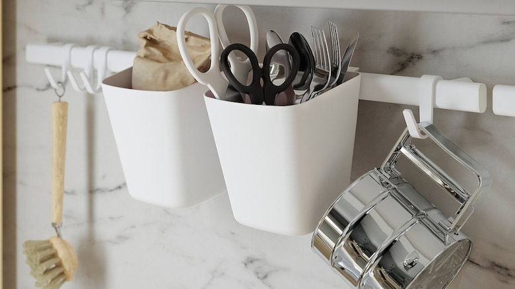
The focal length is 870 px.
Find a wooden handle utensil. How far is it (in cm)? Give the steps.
Pixel: (59, 158)
Endpoints: (56, 225), (60, 101)
Size in the image = sqrt((60 - 56)**2 + (225 - 101)**2) = 124 px
Physical size ~ 17.3 cm
Distance = focal length * physical size / size in the image = 870 * 17.3 / 124 = 121.4 cm
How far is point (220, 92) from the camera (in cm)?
88.0
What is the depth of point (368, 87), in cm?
91.0
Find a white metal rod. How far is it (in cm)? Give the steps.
Pixel: (369, 83)
Endpoints: (26, 53), (484, 99)
Size in the image = sqrt((484 - 26)**2 + (99 - 53)**2) = 460 px
Physical size ~ 47.6 cm
Distance = focal length * physical size / size in the image = 870 * 47.6 / 460 = 90.0 cm
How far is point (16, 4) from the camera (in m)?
1.25
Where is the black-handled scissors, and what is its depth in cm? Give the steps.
Pixel: (261, 73)
Endpoints: (222, 69), (294, 76)
Size in the image = sqrt((294 - 222)**2 + (76 - 69)**2) = 72 px
Physical size ~ 7.2 cm
Distance = focal length * physical size / size in the image = 870 * 7.2 / 72 = 87.0 cm
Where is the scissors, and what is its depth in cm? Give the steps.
Pixel: (223, 39)
Endpoints: (216, 6), (220, 99)
Size in the image = sqrt((220 - 216)**2 + (99 - 6)**2) = 93 px
Physical size ~ 9.5 cm
Distance = focal length * physical size / size in the image = 870 * 9.5 / 93 = 88.9 cm
